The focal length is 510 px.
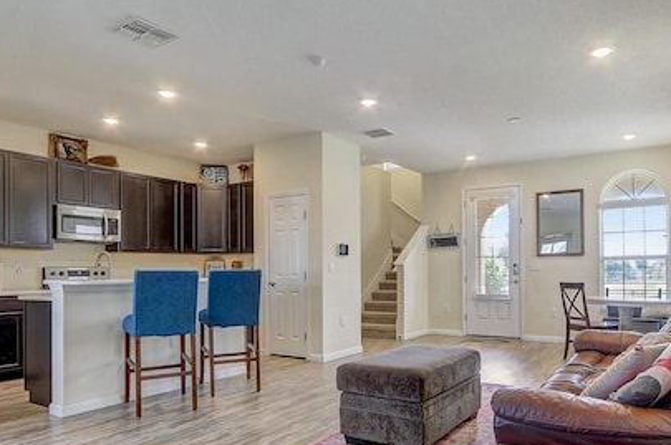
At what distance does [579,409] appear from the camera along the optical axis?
5.78 feet

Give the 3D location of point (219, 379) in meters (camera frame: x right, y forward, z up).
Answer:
(-1.09, 4.81, -1.50)

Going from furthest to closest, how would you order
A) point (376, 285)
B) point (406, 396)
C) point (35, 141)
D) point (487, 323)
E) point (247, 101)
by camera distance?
point (376, 285), point (487, 323), point (35, 141), point (247, 101), point (406, 396)

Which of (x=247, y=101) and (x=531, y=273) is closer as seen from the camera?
(x=247, y=101)

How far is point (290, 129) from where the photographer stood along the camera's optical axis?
596cm

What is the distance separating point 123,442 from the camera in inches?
125

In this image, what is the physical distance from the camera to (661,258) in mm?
6263

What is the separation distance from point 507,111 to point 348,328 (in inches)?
123

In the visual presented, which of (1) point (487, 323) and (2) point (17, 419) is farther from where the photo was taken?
(1) point (487, 323)

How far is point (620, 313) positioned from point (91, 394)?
15.8 feet

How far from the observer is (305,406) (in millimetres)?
3905

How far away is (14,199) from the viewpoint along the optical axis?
5.61m

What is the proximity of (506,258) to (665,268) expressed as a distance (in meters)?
2.12

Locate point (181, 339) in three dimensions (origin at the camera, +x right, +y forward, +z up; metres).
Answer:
(-1.26, 4.23, -0.98)

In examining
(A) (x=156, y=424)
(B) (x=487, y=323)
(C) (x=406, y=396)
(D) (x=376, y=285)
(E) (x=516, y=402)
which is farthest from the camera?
(D) (x=376, y=285)

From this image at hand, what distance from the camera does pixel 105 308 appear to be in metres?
4.11

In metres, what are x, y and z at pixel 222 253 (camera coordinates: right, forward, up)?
(-1.60, 7.49, -0.48)

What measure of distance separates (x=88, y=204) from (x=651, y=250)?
7.06 meters

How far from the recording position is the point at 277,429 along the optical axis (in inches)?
132

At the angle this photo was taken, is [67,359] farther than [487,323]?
No

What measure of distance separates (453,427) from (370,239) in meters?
6.22

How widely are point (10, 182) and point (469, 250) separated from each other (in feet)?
19.5

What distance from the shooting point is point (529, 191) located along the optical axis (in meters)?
7.34
